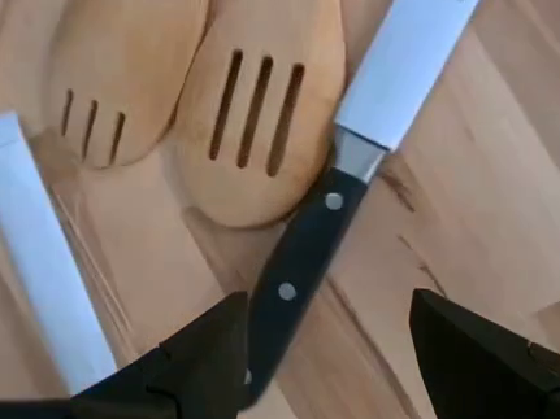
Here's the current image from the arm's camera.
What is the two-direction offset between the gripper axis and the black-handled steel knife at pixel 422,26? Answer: 3.4 centimeters to the right, 7.2 centimeters up
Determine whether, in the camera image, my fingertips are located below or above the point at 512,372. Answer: above
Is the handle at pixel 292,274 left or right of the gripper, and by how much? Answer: 1.2 centimeters to the left
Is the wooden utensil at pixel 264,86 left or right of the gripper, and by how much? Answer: 2.3 centimeters to the left
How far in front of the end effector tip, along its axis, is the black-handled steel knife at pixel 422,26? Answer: 6.9 centimeters
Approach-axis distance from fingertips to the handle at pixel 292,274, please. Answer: 4.2 centimeters
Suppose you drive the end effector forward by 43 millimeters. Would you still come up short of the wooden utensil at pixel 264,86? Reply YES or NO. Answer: YES
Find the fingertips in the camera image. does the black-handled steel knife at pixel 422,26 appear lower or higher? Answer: higher
